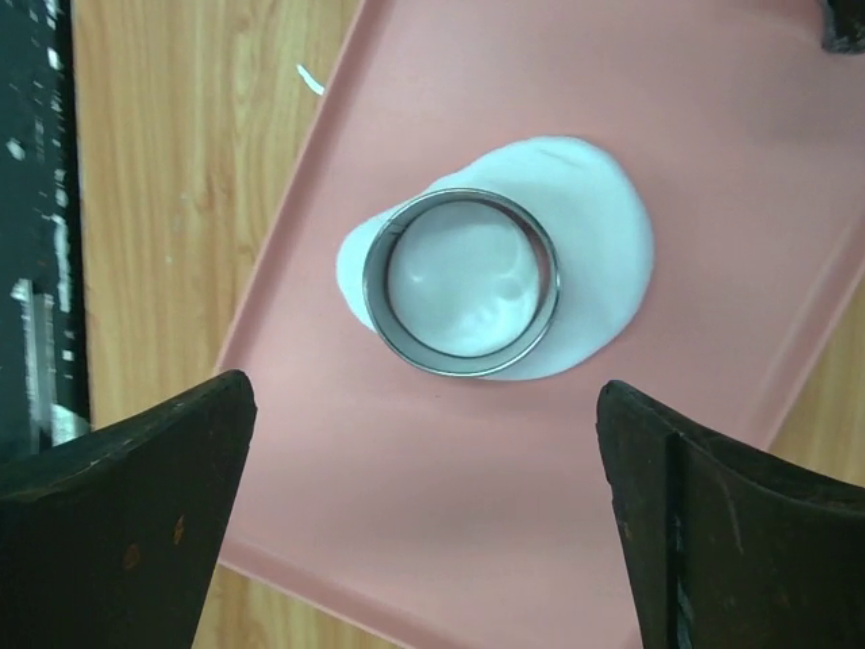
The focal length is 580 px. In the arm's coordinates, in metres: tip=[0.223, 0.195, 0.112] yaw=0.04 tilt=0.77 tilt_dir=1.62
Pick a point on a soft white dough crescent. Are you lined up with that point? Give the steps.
Soft white dough crescent: pixel (557, 175)
Spot straight below the gripper: (436, 338)
Error right in the picture ≈ 0.048 m
Error up in the picture ≈ 0.066 m
Picture right, in the arm's axes = (cos(yaw), sin(yaw)) = (cos(0.04), sin(0.04)) = (0.999, 0.040)
Picture up, in the arm's axes = (-sin(yaw), cos(yaw)) = (-0.040, 0.999)
Move = error right × picture right + error up × picture up = 0.048 × (0.999, 0.040) + 0.066 × (-0.040, 0.999) = (0.045, 0.068) m
Target = tip + move = (0.223, 0.195) + (0.045, 0.068) = (0.268, 0.263) m
Distance to move = √(0.045² + 0.068²) = 0.082 m
Lined up (within 0.02 m)? 0.082 ≥ 0.02, so no
